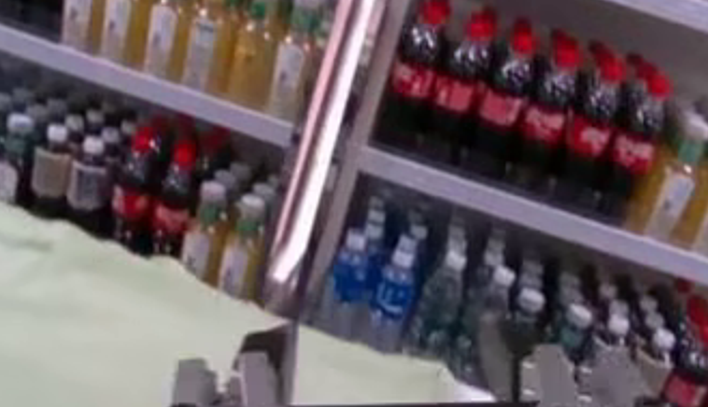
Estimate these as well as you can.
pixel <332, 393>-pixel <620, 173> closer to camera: pixel <332, 393>
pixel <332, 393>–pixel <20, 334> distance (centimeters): 15.9
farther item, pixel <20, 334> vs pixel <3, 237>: pixel <3, 237>
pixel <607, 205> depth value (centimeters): 110.6
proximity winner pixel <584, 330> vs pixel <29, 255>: pixel <29, 255>
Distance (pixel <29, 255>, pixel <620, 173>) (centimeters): 89.3
